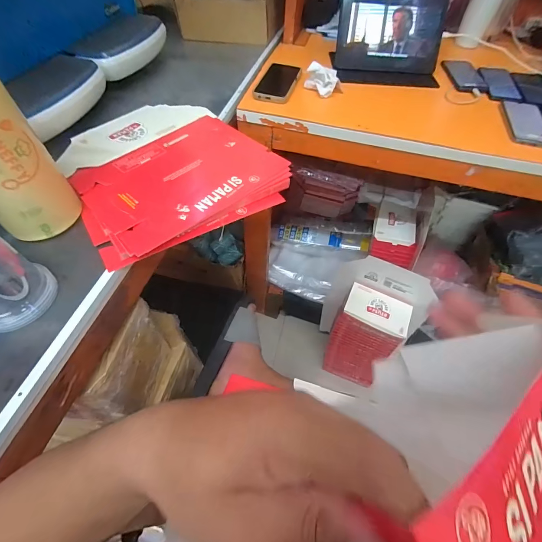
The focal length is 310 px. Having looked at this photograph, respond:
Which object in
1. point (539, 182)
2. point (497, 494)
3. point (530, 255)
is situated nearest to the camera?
point (497, 494)

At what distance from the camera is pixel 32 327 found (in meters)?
0.36

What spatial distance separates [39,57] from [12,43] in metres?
0.06

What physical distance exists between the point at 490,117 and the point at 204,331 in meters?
0.99

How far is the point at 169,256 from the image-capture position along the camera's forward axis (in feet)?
3.34

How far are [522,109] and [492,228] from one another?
19.83 inches

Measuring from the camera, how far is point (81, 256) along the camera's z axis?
43.9 cm

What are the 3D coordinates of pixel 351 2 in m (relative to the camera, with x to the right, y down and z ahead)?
(0.187, -0.625, 0.727)

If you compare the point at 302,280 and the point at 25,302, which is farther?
the point at 302,280

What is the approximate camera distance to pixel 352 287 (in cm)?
89.2

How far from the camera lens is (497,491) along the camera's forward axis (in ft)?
0.37

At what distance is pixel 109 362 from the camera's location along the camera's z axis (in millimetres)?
445

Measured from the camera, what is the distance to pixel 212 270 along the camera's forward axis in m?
1.09

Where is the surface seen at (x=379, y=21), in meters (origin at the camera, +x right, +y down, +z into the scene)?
(0.259, -0.597, 0.747)

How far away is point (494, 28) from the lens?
90.7cm

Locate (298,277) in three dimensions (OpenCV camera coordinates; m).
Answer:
(0.105, 0.026, 1.190)

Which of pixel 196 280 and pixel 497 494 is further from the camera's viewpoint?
pixel 196 280

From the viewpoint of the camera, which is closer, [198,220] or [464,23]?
[198,220]

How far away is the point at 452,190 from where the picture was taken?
1.09 meters

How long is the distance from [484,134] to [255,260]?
673 mm

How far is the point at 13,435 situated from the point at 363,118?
77.8 centimetres

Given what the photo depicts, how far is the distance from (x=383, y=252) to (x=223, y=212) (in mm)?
579

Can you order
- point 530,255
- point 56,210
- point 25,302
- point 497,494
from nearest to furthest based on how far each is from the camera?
point 497,494
point 25,302
point 56,210
point 530,255
